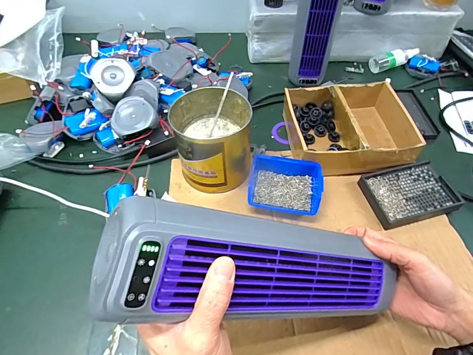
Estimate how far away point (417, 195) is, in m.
0.47
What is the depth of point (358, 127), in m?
0.51
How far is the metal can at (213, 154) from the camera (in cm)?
47.9
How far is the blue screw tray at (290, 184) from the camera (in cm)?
46.6
